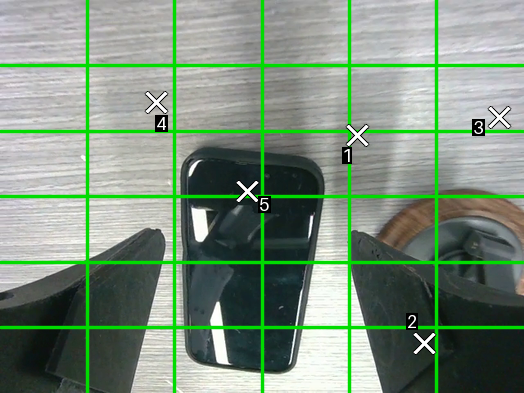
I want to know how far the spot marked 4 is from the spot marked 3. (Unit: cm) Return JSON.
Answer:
{"result_cm": 17.1}
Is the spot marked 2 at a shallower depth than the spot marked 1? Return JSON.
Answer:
{"result": true}
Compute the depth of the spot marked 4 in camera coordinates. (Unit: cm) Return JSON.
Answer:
{"result_cm": 16.3}
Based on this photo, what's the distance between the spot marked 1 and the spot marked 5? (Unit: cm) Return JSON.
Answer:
{"result_cm": 6.3}
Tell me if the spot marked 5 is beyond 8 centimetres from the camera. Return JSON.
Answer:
{"result": true}
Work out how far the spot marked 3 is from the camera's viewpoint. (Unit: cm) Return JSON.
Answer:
{"result_cm": 15.6}
